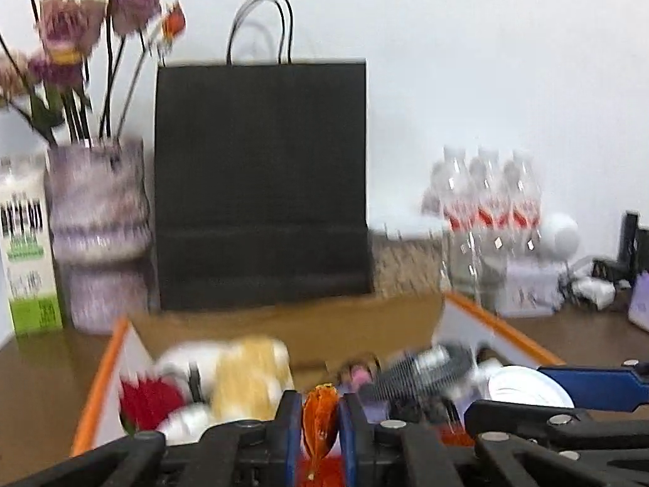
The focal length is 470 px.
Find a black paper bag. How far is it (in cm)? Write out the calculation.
Position in the image: (260, 152)
Opposite edges: (154, 188), (365, 182)
Apparent size = √((365 - 154)² + (188 - 182)²) = 211 px
Real size ≈ 25.2 cm
Distance from the camera = focal length · real size / apparent size = 470 · 25.2 / 211 = 56.1 cm
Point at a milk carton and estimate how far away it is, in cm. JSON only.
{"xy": [19, 183], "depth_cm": 50.0}
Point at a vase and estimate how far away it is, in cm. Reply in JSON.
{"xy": [100, 211], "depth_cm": 50.2}
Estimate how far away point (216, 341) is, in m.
0.438
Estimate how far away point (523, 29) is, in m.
0.638
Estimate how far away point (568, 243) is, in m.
0.682
